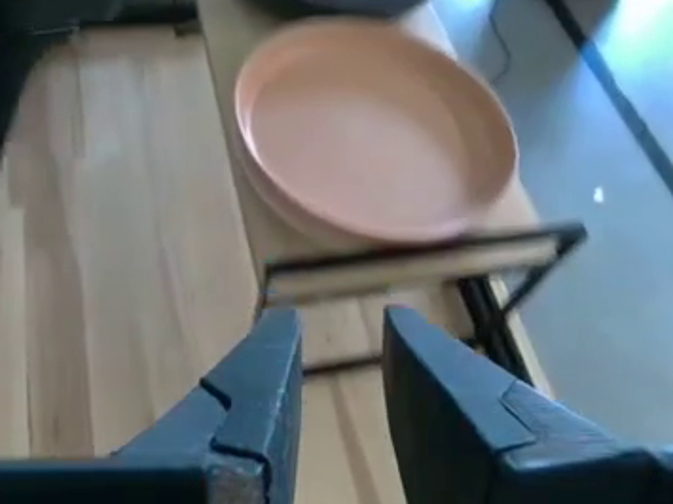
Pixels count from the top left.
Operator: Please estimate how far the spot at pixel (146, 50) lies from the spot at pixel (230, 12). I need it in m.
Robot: About 0.20 metres.
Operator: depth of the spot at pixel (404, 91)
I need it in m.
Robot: The spot at pixel (404, 91) sits about 0.46 metres away.
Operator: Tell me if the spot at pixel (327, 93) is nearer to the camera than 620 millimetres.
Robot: Yes.
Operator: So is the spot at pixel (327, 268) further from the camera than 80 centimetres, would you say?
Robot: No.
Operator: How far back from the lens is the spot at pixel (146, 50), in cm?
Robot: Somewhere near 63 centimetres.
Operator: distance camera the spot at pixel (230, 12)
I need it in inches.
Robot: I'd say 18 inches.
